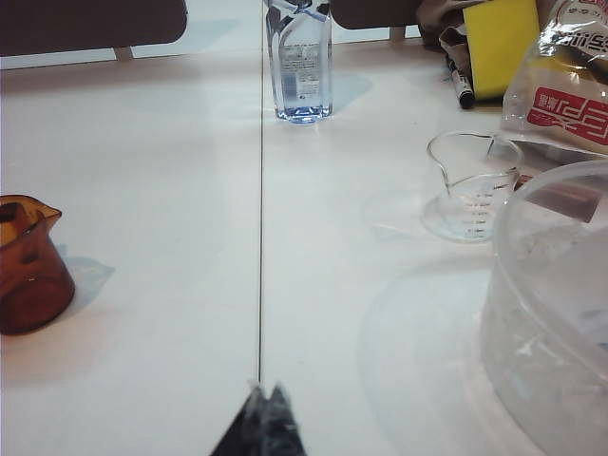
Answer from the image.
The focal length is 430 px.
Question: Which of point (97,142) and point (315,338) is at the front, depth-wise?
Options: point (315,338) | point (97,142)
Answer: point (315,338)

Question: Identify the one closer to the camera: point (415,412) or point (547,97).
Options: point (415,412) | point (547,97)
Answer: point (415,412)

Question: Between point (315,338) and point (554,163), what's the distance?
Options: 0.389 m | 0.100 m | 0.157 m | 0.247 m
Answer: 0.247 m

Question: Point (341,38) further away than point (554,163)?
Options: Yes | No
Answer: Yes

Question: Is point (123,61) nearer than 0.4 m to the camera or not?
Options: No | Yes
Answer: No

